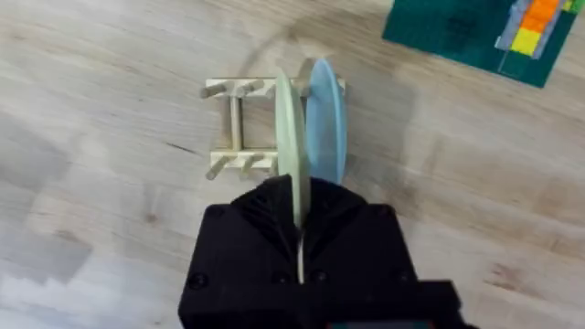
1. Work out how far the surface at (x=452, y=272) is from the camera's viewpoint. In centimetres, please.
It's 36.4 cm away.
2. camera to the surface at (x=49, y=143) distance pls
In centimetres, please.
I'd say 33.1 cm.
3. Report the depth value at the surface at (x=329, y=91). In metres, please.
Approximately 0.223 m.
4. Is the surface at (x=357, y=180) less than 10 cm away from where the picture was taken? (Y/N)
N
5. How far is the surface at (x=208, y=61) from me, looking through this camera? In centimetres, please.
31.1 cm, roughly.
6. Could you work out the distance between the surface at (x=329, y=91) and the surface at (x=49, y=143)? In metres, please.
Looks like 0.289 m.
